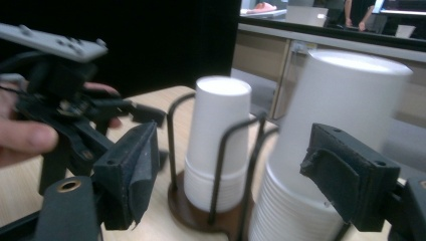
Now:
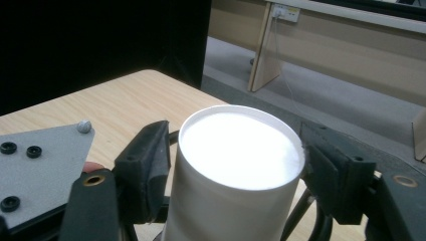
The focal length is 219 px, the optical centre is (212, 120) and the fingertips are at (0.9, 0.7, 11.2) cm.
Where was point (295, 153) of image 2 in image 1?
[247, 89]
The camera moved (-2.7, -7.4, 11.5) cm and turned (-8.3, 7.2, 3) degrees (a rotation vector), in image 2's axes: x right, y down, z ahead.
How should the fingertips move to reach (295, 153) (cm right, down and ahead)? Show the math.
In image 1: (247, 89)
Lens distortion: small
With the camera's turn undone = (247, 89) rotated by (8.3, -7.2, -3) degrees = (217, 55)
Parallax in y = 55 − 153 = -98 px
Pixels from centre = 55 − 120 = -65 px
Depth = (focal length × move down − pixels from centre × move ahead) ÷ parallax = (219 × (-7.4) − (-65) × 11.5) ÷ (-98) = (-1620.6 − (-747.5)) ÷ (-98) = -873.1 ÷ (-98) = 8.9 cm
Right of the camera = (x − centre x) × depth ÷ focal length = (295 − 212) × 8.9 ÷ 219 = 3.4 cm
Down from the camera = (y − centre y) × depth ÷ focal length = (153 − 120) × 8.9 ÷ 219 = 1.3 cm
From the fingertips = (right, down, depth) − fingertips = (3.4, 1.3, 8.9) − (0.9, 0.7, 11.2) = (2.5, 0.6, -2.3) cm
Between the fingers? maybe
